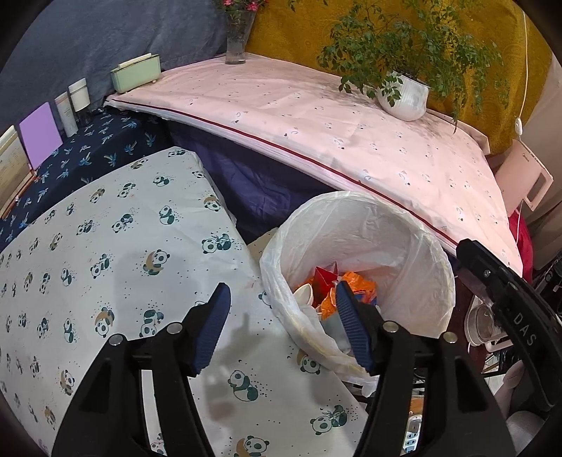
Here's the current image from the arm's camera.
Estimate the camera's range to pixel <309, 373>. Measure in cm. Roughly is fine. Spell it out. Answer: seventeen centimetres
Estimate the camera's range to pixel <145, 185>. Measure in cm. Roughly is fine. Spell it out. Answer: twenty-nine centimetres
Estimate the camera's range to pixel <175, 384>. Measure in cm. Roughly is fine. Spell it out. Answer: four centimetres
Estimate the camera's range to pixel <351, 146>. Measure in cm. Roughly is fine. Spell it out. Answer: thirty-four centimetres
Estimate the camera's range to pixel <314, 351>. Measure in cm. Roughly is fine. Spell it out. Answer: seventeen centimetres
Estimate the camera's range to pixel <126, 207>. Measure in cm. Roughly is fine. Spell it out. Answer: twenty-six centimetres
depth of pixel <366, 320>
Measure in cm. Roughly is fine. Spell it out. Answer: eight centimetres
